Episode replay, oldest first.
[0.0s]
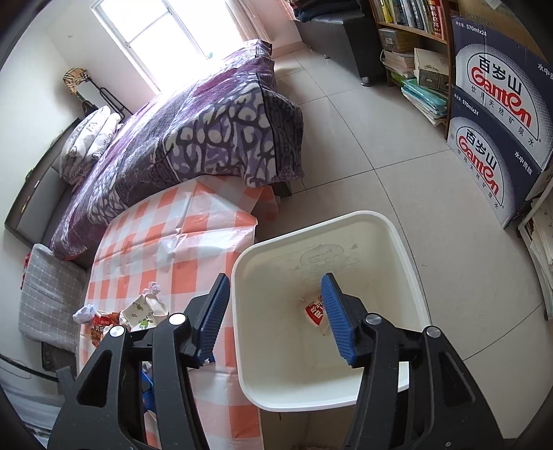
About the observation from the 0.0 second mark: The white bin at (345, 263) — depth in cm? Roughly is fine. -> Around 36 centimetres
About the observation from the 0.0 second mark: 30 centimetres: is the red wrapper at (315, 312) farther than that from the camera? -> Yes
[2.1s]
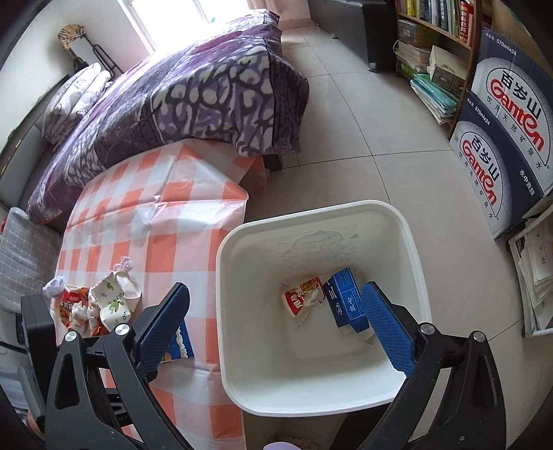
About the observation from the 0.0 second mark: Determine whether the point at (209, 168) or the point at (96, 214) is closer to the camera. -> The point at (209, 168)
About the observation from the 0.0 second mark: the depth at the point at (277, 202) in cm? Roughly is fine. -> Around 66 centimetres
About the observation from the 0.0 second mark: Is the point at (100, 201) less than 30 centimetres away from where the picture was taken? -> No
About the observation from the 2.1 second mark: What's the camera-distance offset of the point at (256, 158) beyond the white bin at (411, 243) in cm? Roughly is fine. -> Around 31 centimetres
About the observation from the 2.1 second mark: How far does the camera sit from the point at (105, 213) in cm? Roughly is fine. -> Around 35 centimetres
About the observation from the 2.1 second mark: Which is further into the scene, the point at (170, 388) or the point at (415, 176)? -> The point at (415, 176)
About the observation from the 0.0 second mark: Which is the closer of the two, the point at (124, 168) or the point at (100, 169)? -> The point at (124, 168)
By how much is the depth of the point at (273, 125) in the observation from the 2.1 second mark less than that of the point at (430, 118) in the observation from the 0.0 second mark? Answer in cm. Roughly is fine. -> 12 centimetres
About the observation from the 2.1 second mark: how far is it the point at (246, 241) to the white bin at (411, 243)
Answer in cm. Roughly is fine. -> Around 20 centimetres
